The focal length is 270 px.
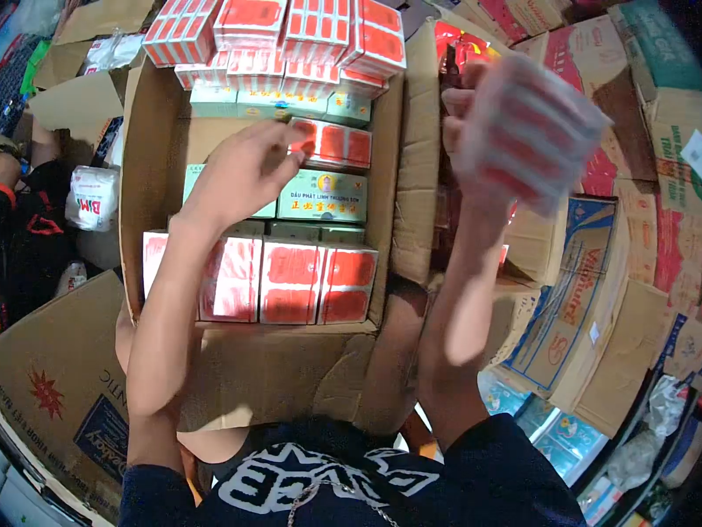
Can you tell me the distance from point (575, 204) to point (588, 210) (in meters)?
0.044

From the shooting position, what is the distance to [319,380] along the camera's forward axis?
374 millimetres

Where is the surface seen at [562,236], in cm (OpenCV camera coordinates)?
(43.0, -5.5, 42.3)

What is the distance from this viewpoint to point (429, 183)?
0.998 feet

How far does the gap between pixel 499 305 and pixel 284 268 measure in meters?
0.317

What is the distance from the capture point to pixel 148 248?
0.873 feet

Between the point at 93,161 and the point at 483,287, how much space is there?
3.691 feet

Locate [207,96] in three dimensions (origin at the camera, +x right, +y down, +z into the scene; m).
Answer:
(-0.206, -0.247, 0.299)

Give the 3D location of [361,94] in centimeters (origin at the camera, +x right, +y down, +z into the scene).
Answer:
(2.1, -27.3, 37.7)

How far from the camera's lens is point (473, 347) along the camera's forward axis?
27.9 centimetres

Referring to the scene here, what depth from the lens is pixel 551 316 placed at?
490 mm

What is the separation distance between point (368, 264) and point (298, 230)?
0.369 feet

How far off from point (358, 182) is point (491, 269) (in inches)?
9.46

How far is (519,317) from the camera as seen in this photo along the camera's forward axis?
0.406 meters

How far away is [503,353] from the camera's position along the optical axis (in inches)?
16.81

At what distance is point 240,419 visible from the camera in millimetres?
322

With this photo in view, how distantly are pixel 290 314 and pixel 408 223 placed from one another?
0.643ft

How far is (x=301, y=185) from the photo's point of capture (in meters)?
0.377
